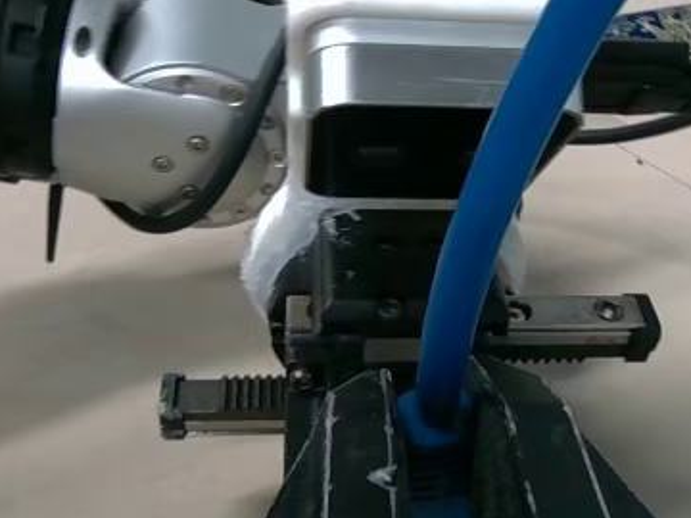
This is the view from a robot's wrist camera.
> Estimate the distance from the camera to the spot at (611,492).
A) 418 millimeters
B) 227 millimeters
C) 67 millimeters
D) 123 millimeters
C)
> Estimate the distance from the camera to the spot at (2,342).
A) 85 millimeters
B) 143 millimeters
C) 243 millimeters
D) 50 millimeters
C)
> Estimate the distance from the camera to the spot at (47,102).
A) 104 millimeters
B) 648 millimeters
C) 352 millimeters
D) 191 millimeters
D)
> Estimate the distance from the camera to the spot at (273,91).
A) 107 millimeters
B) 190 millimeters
B)
